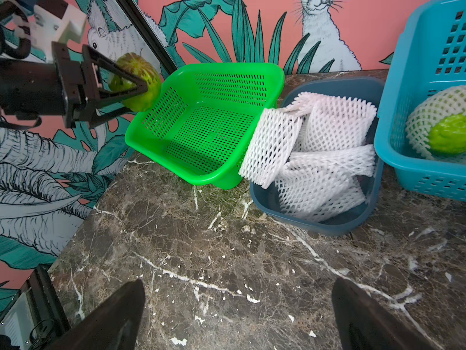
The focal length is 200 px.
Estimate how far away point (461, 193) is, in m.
0.221
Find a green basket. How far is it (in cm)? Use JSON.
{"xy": [193, 133], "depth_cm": 53.0}
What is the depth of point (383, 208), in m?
0.276
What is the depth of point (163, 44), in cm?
65.7
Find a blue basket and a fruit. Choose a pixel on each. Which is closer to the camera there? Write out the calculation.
Blue basket: at (457, 40), depth ≈ 27.5 cm
Fruit: at (459, 131), depth ≈ 21.8 cm
Compare the depths: 21.8 < 27.5
Answer: fruit
